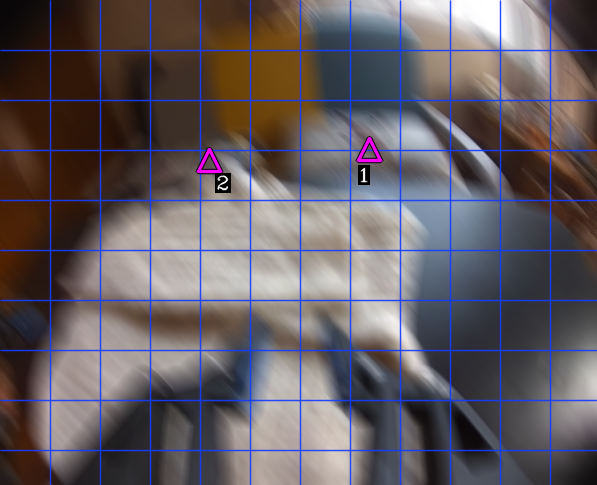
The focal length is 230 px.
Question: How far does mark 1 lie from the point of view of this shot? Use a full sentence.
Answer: Judging by eye, mark 1 is 54.0 cm from the camera.

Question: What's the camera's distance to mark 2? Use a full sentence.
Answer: The camera depth at mark 2 is 62.7 cm.

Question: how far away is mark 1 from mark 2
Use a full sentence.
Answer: distance from mark 2 to mark 1 is roughly 47.2 cm

